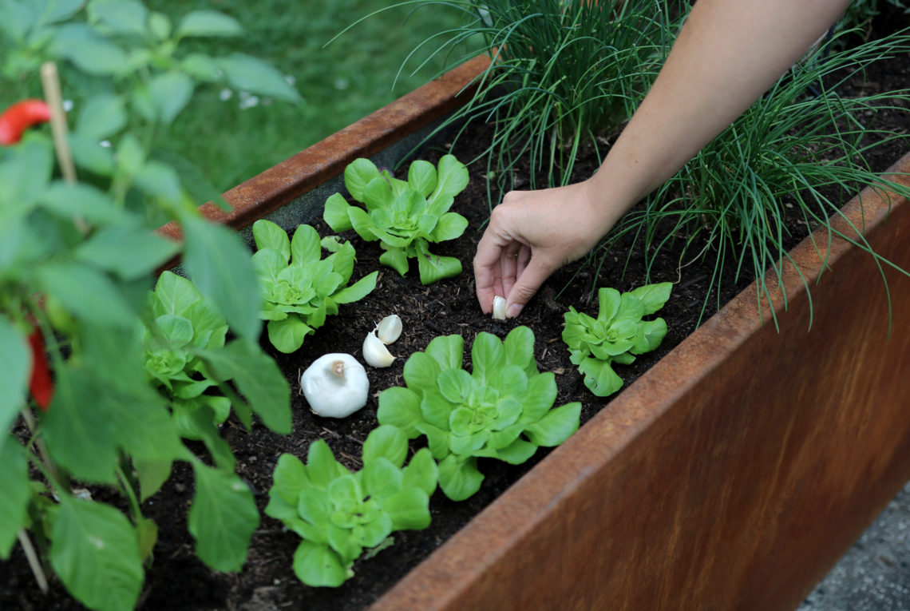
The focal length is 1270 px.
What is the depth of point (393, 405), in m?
1.036
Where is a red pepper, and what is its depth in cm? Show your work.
Pixel: (40, 371)
Edge pixels: (34, 329), (45, 410)
Span in pixels = √((45 - 34)² + (410 - 329)²) = 82 px
Actual span ≈ 5.4 cm
Depth = focal length · actual span / span in pixels = 1270 · 5.4 / 82 = 83.6 cm
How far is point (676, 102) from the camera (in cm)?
99.2
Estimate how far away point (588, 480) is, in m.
0.929
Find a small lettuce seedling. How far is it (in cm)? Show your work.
Pixel: (479, 405)
Edge pixels: (378, 409), (579, 403)
Span in pixels = √((579 - 378)² + (409 - 403)²) = 201 px
Actual span ≈ 16.4 cm
Depth = focal length · actual span / span in pixels = 1270 · 16.4 / 201 = 103.6 cm
